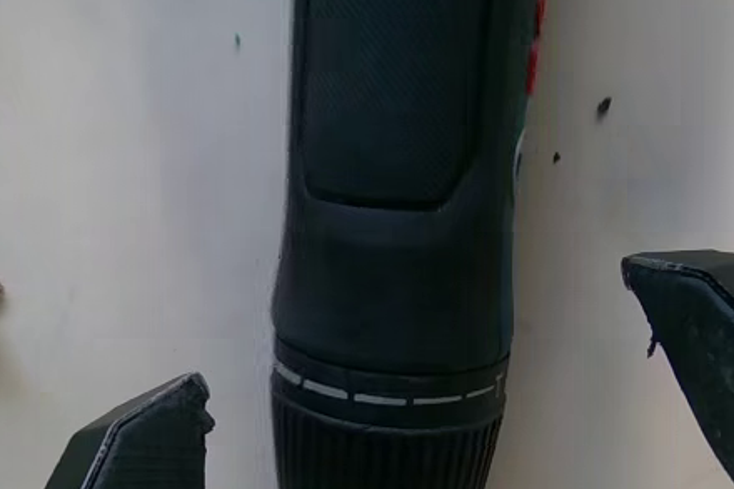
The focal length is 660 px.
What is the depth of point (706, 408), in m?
0.084
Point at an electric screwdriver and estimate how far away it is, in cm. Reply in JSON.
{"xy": [411, 162], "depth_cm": 9.5}
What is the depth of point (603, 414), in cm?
13.7
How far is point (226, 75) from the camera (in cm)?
13.5
